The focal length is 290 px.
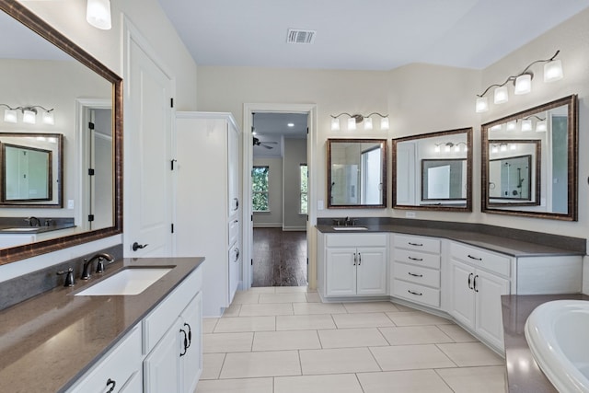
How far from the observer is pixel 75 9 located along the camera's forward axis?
144cm

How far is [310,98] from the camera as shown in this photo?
3.75 meters

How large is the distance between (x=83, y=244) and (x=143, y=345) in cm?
77

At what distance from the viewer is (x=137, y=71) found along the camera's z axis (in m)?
2.09

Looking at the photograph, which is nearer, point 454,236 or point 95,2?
point 95,2

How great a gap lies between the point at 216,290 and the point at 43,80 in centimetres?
229

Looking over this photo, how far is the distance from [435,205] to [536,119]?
1283mm

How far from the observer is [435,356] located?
228 cm

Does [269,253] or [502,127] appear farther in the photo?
[269,253]

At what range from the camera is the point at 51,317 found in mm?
1035

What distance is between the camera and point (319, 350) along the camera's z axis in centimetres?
237

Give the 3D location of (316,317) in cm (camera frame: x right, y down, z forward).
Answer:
(23, 126, 299)

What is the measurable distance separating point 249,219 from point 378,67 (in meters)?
2.56

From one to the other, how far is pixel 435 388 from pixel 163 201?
2540 millimetres

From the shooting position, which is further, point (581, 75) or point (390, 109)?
point (390, 109)

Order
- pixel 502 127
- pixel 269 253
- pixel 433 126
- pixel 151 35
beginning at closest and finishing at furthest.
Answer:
pixel 151 35 < pixel 502 127 < pixel 433 126 < pixel 269 253

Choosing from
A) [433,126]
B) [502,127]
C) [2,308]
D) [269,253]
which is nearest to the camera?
[2,308]

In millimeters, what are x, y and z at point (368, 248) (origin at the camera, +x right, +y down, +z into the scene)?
(851, 603, 3291)

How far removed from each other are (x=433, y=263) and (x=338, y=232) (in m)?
1.02

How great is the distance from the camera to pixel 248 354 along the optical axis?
230 centimetres

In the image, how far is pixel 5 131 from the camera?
3.64 feet

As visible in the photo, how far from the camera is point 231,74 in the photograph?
369 centimetres

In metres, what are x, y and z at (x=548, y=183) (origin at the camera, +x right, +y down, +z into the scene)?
(2.04, -0.10, 2.30)
